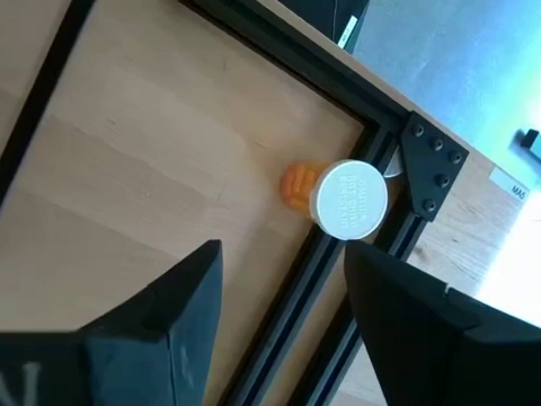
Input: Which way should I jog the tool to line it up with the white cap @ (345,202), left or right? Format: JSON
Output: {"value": "right"}
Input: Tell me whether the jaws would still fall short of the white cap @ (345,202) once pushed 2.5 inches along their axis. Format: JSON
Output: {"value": true}
